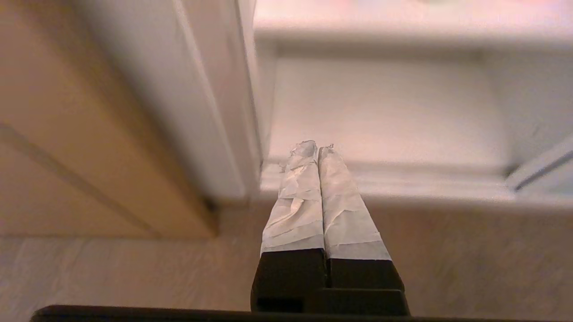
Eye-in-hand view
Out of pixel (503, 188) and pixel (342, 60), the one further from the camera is pixel (342, 60).
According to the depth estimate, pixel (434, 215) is 857 millimeters from the camera.
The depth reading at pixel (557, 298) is 757 millimeters.
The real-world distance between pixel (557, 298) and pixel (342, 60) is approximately 929 millimeters.
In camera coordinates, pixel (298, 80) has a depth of 988 millimeters.
